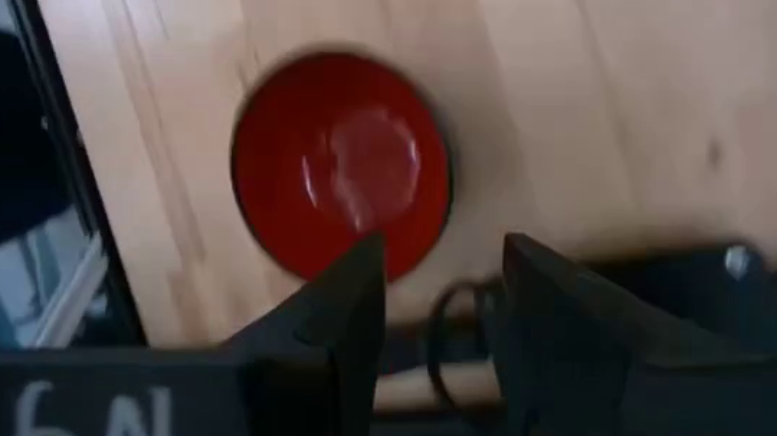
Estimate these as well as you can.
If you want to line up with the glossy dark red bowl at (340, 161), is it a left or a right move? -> left
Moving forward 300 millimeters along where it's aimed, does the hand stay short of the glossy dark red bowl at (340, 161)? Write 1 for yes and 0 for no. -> 0
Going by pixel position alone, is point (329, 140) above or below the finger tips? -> above
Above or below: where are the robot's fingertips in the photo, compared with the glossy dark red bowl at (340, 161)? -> below
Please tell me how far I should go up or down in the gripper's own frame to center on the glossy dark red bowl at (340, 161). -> down by 21 millimeters
